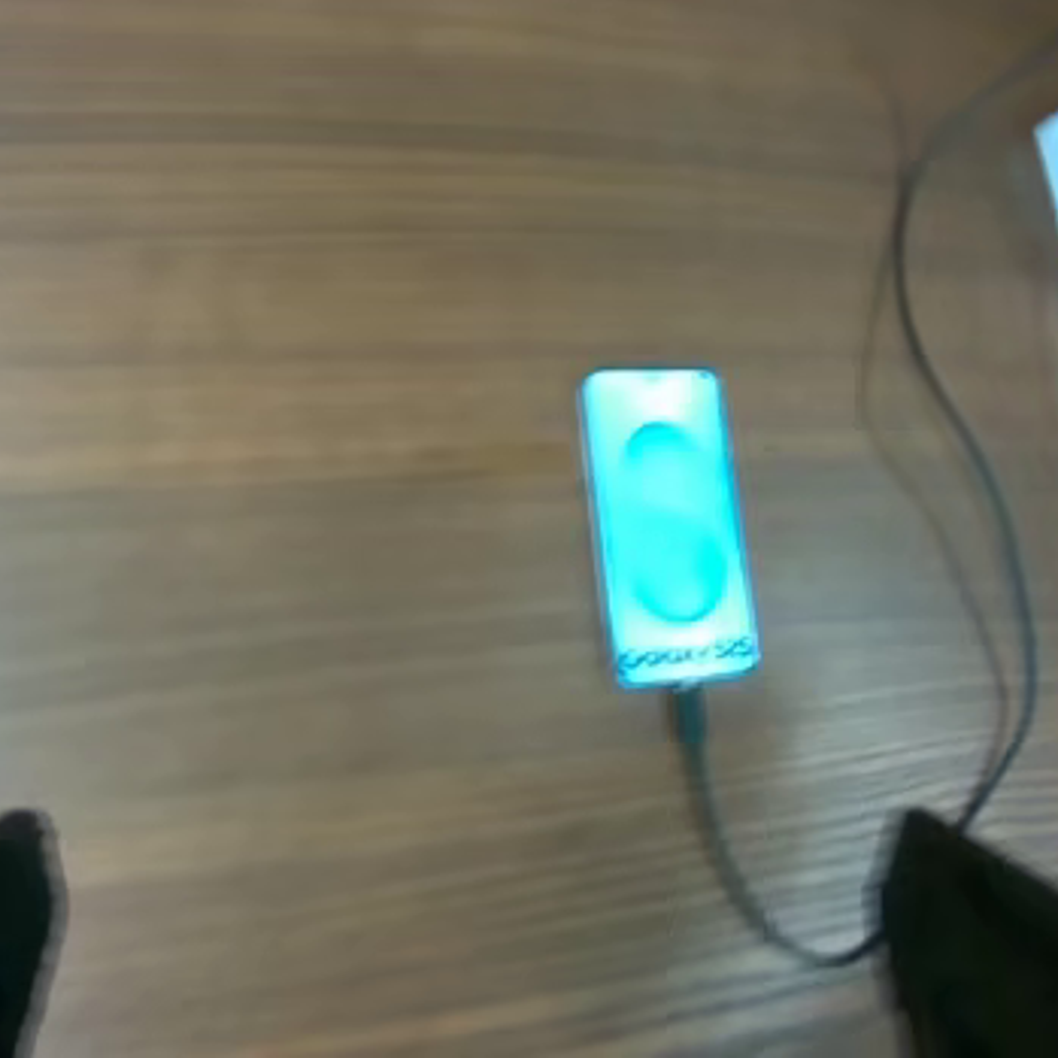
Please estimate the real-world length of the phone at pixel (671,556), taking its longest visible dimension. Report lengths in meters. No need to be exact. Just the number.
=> 0.15
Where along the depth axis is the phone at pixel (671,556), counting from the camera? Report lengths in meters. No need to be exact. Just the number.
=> 0.45
